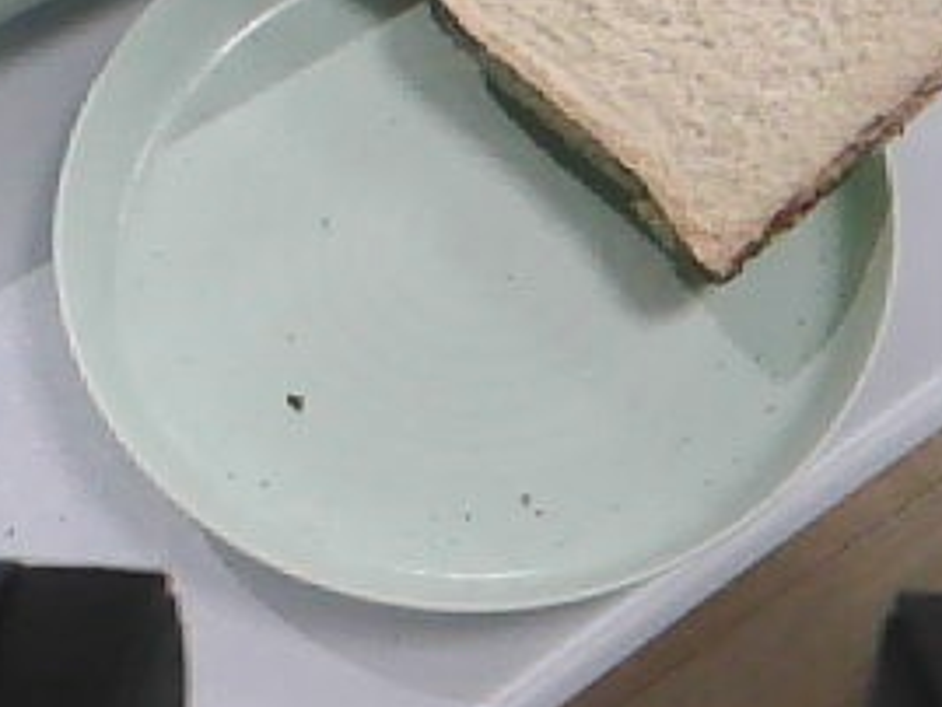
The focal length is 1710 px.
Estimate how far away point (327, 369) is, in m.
0.380
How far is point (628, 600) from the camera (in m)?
0.358
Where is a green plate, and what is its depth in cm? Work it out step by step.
Location: (369, 330)
Edge pixels: (84, 107), (790, 473)
Span in the image = sqrt((790 - 84)^2 + (473 - 107)^2) = 795 px
Actual span: about 17.7 cm
Distance from the camera = focal length * actual span / span in the image = 1710 * 17.7 / 795 = 38.1 cm
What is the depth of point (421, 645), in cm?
35.9
